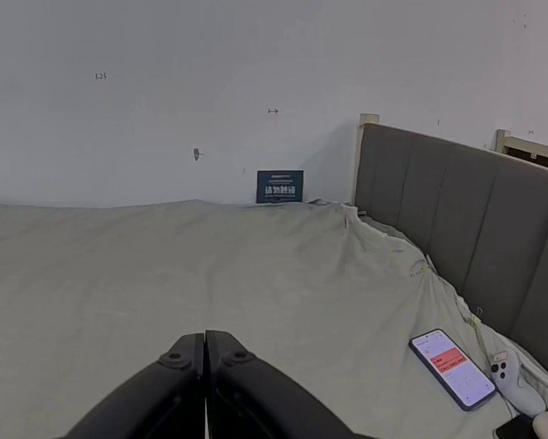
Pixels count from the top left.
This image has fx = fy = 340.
Operator: How much distance separates the camera from the surface at (308, 16)?
A: 1620 millimetres B: 1062 millimetres
Robot: B
Operator: Camera-to-surface at (299, 182) range?
A: 1271 millimetres B: 2471 millimetres
Robot: A
Operator: The surface at (481, 307) — depth?
A: 155 millimetres B: 303 millimetres C: 590 millimetres D: 1152 millimetres
Robot: C
Operator: how far away is the surface at (7, 375) from the surface at (299, 182)
A: 1941 millimetres B: 1100 millimetres C: 624 millimetres
Robot: B
Operator: How far do you reckon the surface at (0, 311) is from the surface at (3, 9)?
A: 1094 millimetres B: 1566 millimetres
Robot: A
Operator: Which has the lower depth value, the surface at (0, 311) or the surface at (3, 9)?
A: the surface at (0, 311) B: the surface at (3, 9)
Robot: A
Operator: Which of these is closer to the viewer: the surface at (29, 123) or the surface at (7, 375)?
A: the surface at (7, 375) B: the surface at (29, 123)
Robot: A
Operator: Calculate the distance from the surface at (29, 123) to the surface at (308, 16).
A: 3437 millimetres B: 1096 millimetres C: 619 millimetres D: 1941 millimetres
Robot: B
